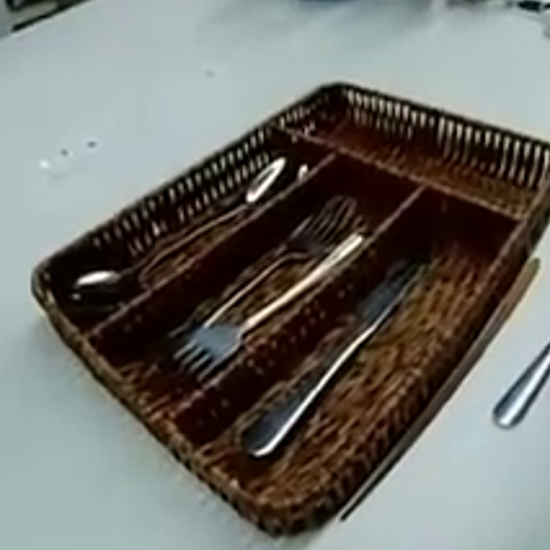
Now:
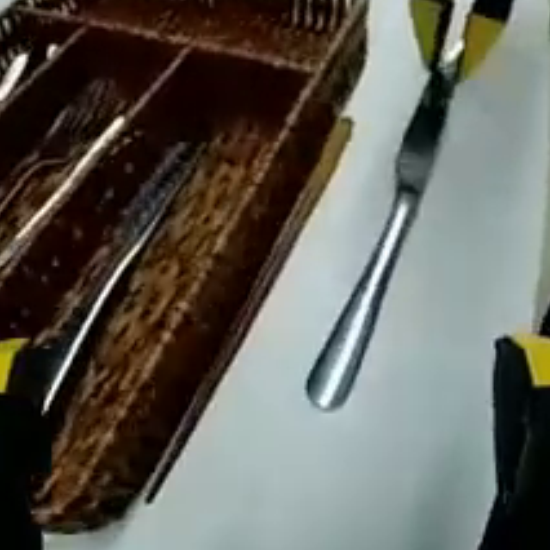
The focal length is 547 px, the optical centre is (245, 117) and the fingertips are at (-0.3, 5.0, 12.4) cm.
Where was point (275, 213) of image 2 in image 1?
[478, 323]
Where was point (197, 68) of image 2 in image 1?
[426, 202]
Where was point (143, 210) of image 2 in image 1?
[372, 305]
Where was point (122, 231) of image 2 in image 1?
[355, 318]
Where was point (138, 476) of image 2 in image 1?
[345, 498]
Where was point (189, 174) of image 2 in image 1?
[412, 285]
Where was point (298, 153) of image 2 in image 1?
[503, 280]
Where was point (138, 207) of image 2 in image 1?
[368, 303]
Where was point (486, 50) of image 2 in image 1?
out of view
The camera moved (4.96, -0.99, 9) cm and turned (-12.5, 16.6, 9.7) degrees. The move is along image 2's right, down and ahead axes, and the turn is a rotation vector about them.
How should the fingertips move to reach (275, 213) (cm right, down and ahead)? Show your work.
Match in image 1: (478, 323)
Lens distortion: too large to triangulate
Depth by eye: about 26.0 cm
Right of the camera = (x - centre x) * depth / focal length = (275 - 245) * 26.0 / 547 = 1.4 cm
Down from the camera = (y - centre y) * depth / focal length = (213 - 117) * 26.0 / 547 = 4.6 cm
From the fingertips = (right, down, depth) - fingertips = (1.4, 4.6, 26.0) - (-0.3, 5.0, 12.4) = (1.7, -0.4, 13.6) cm
If I closed now, would that point be between the fingertips? no
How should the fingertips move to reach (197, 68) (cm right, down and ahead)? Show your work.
Match in image 1: (426, 202)
Lens distortion: too large to triangulate
Depth by eye: about 32.7 cm
Right of the camera = (x - centre x) * depth / focal length = (197 - 245) * 32.7 / 547 = -2.9 cm
Down from the camera = (y - centre y) * depth / focal length = (68 - 117) * 32.7 / 547 = -2.9 cm
From the fingertips = (right, down, depth) - fingertips = (-2.9, -2.9, 32.7) - (-0.3, 5.0, 12.4) = (-2.6, -7.9, 20.3) cm
If I closed now, would that point be between the fingertips? no
